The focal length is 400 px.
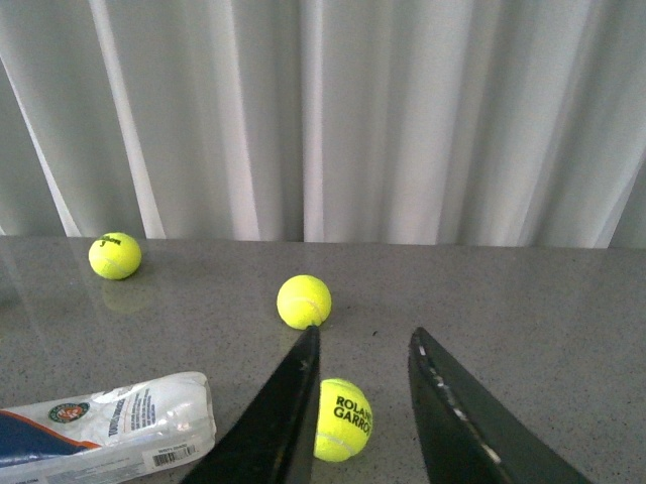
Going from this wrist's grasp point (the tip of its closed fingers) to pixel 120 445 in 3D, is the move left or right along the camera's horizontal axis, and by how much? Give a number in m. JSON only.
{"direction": "left", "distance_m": 0.169}

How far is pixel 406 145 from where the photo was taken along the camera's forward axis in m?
0.631

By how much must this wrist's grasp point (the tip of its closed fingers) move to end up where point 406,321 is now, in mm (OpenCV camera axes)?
(101, 75, 429)

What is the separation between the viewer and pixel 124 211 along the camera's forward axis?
724mm

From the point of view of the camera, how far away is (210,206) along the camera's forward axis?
718 mm

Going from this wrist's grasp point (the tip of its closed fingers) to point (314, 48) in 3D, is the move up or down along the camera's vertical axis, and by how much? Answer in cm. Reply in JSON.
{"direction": "up", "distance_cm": 29.1}

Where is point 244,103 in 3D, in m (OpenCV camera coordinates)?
(-0.113, -0.207, 0.576)

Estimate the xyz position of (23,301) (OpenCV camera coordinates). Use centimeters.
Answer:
(-41.8, 7.7, 55.4)

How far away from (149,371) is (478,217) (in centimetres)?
57.8

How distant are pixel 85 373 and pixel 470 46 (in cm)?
63.9

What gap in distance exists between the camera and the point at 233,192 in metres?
0.678

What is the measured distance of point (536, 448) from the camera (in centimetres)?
6.2

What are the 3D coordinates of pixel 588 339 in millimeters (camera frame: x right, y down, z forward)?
(336, 117, 504)

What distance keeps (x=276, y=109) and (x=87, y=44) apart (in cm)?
28.0

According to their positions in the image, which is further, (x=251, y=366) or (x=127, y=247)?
(x=127, y=247)

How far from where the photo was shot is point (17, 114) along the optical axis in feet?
2.031

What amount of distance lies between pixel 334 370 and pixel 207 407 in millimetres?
152

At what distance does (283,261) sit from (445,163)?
0.989 feet

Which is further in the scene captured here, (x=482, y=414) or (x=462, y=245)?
(x=462, y=245)

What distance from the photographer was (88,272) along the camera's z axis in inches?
24.26

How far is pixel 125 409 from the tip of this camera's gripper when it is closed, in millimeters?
314

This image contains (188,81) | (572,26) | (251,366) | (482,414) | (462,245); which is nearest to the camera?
(482,414)

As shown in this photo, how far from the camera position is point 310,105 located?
1.921 feet

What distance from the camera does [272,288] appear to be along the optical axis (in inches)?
23.08

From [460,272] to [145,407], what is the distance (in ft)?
1.585

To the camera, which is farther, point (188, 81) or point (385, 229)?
point (385, 229)

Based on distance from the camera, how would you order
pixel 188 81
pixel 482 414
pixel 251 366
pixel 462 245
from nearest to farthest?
pixel 482 414, pixel 251 366, pixel 188 81, pixel 462 245
